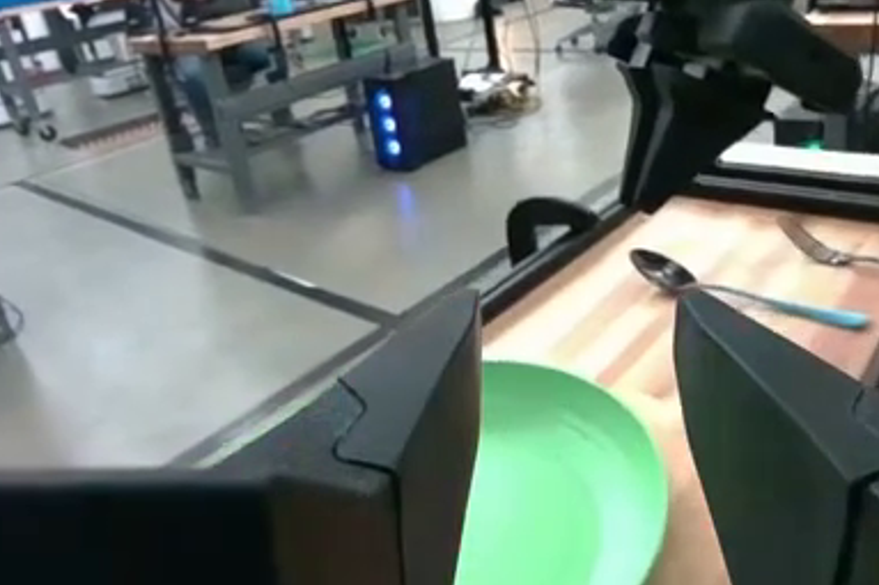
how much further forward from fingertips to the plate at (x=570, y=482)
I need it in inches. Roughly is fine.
11
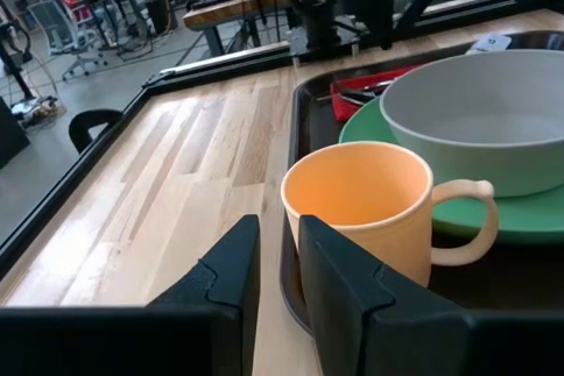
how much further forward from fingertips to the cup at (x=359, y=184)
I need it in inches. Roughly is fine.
5
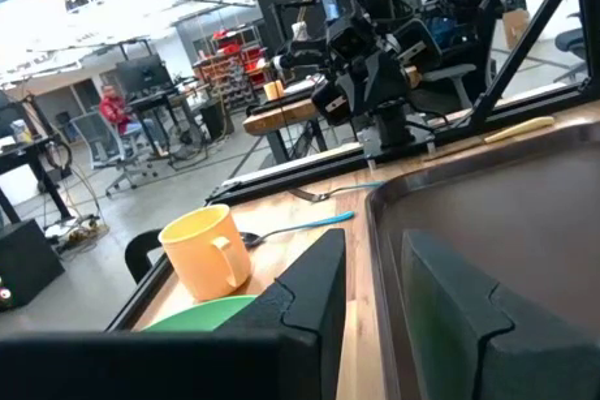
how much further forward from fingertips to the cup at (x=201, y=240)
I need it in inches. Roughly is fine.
13
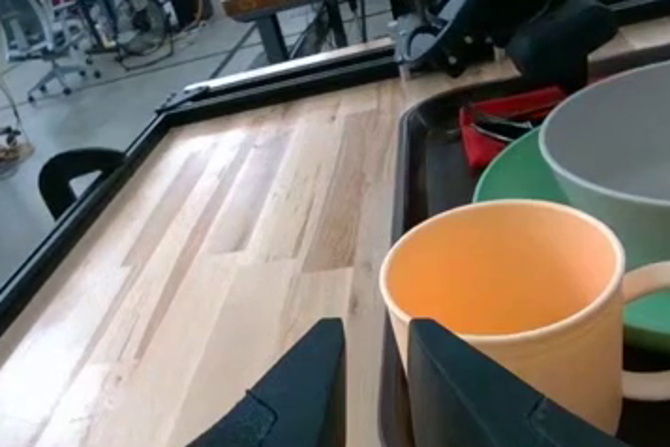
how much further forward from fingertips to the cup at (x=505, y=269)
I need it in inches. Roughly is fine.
5
